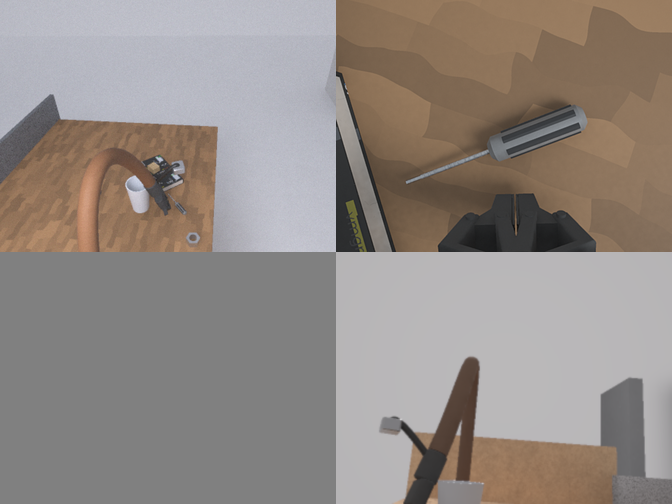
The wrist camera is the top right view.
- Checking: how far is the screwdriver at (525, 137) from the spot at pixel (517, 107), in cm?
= 2.5
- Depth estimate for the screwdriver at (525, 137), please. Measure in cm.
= 17.3
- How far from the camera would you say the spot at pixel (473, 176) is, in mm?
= 193
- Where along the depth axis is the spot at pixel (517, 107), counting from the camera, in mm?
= 191
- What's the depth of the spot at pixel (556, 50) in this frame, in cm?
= 18.9
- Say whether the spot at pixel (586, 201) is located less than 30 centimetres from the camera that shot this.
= Yes
